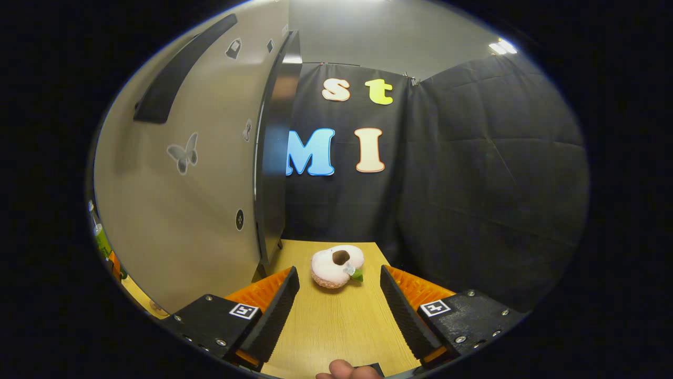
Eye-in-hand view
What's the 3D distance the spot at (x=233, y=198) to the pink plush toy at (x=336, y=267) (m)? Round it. 0.34
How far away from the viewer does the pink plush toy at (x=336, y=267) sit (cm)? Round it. 42
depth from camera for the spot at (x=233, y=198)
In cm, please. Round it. 23
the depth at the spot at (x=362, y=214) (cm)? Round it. 79
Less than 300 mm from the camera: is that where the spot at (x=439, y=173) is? No
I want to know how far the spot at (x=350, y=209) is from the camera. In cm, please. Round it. 78
